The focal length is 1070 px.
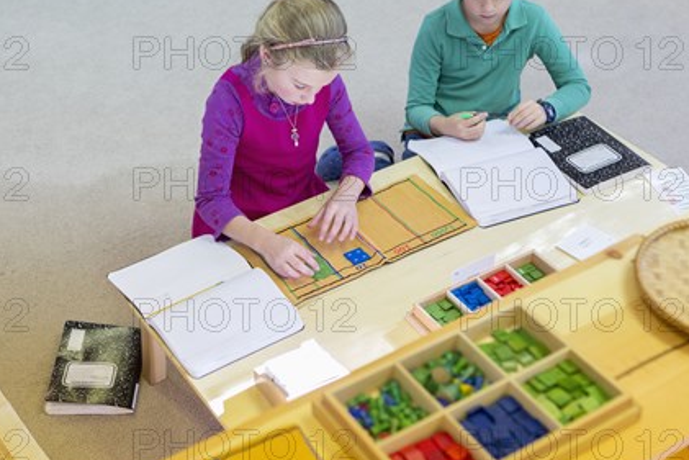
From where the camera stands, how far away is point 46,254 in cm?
329

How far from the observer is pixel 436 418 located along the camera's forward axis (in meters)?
1.42

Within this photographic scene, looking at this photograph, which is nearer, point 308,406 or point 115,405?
point 308,406

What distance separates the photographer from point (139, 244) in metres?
3.34

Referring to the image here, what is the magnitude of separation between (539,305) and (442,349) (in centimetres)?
17

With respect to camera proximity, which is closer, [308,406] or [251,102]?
[308,406]

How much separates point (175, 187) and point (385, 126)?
0.80m

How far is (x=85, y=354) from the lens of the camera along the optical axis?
2778 millimetres

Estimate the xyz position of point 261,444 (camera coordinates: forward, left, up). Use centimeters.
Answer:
(142, 11, -28)

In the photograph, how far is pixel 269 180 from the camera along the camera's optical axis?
8.93ft

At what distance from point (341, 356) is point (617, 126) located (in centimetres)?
207

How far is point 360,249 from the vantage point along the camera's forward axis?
7.97 ft

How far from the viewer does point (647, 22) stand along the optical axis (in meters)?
4.47

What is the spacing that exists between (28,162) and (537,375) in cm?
260

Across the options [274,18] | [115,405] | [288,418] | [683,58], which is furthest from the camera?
[683,58]

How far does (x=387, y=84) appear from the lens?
4075mm

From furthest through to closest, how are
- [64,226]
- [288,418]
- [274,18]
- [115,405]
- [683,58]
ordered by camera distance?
[683,58] → [64,226] → [115,405] → [274,18] → [288,418]

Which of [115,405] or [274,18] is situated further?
[115,405]

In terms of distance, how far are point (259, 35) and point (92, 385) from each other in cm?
104

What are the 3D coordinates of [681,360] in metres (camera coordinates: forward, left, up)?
(1.53, -0.47, -0.18)

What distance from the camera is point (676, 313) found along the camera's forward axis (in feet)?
5.12

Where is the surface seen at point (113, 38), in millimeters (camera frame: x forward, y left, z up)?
(4346, 944, 783)

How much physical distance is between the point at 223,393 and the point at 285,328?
20cm
